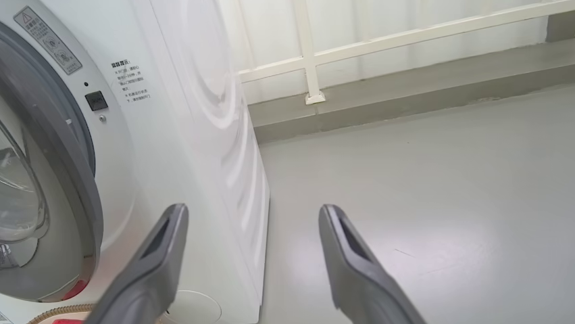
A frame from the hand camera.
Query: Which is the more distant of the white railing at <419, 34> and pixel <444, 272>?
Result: The white railing at <419, 34>
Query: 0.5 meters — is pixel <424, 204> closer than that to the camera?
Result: No
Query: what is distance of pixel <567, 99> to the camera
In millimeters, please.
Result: 1077 millimeters
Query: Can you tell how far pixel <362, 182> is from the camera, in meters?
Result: 0.946 meters
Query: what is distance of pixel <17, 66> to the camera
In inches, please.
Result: 10.3 inches
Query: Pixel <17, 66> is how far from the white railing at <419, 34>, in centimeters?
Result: 120.8 centimeters
